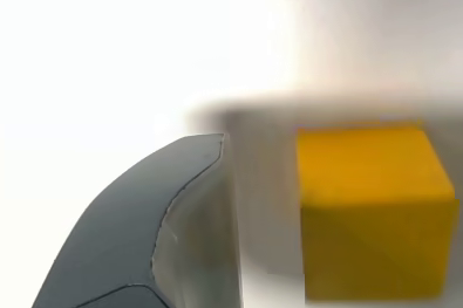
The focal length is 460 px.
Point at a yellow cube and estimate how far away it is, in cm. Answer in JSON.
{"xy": [379, 206], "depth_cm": 11.4}
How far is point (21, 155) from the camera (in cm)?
17.0
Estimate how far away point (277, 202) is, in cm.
17.0
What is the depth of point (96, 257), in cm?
8.0
